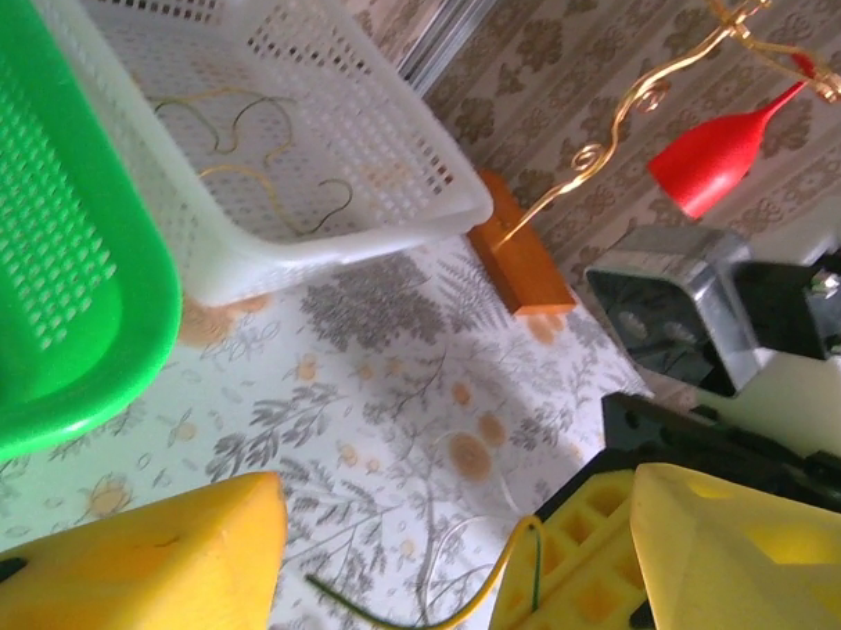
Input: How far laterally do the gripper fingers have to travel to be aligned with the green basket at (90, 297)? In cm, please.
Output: left by 15.6 cm
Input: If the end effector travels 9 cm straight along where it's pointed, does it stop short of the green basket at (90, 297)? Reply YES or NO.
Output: YES
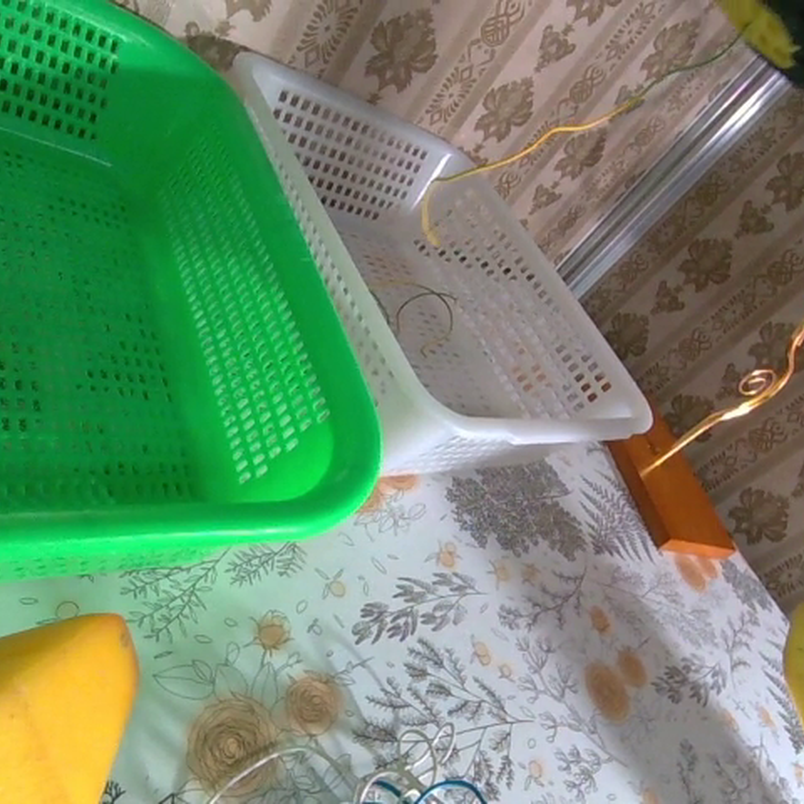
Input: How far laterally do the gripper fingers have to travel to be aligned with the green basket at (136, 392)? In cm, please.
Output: left by 16.9 cm
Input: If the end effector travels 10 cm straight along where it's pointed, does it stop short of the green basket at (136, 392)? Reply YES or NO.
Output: YES
